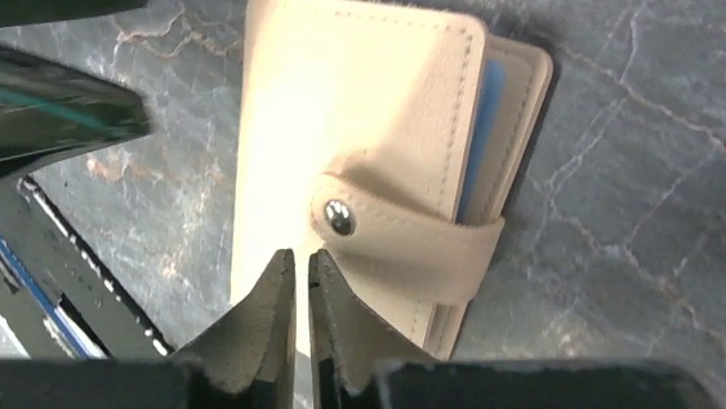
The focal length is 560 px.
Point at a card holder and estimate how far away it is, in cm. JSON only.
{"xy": [361, 69], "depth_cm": 13.1}
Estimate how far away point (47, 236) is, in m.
0.30
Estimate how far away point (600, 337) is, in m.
0.14
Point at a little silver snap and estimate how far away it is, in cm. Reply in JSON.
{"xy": [339, 214], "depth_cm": 14.1}
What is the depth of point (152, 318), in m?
0.26
